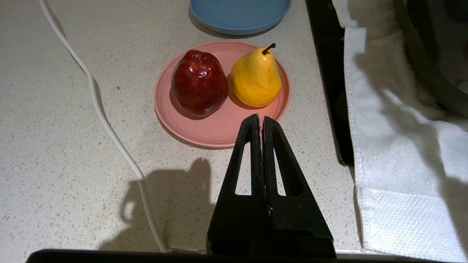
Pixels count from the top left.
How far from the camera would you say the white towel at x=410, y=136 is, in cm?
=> 30.4
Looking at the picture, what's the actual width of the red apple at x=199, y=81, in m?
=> 0.068
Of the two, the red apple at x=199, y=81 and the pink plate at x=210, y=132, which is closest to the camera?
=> red apple
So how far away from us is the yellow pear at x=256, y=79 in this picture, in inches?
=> 12.4
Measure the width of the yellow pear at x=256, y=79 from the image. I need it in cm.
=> 6.5
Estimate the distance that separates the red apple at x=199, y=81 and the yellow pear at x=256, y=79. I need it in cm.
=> 7.8
